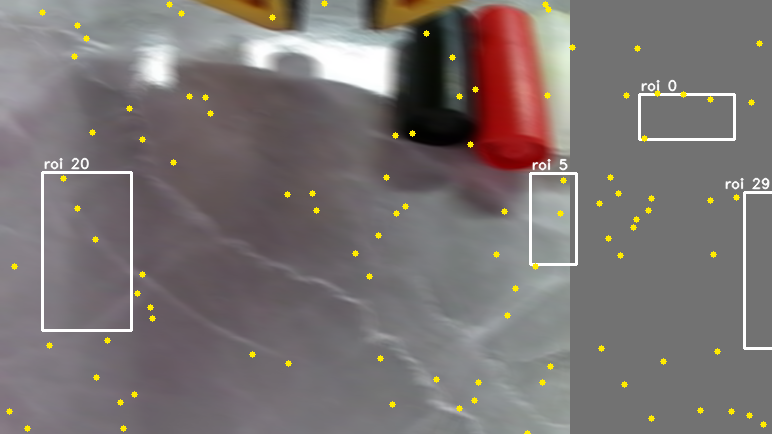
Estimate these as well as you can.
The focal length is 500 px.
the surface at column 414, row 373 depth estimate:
9.2 cm
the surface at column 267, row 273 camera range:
9.6 cm
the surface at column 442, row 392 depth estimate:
9.2 cm
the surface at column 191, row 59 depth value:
10.8 cm
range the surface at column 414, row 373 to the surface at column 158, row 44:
9.1 cm
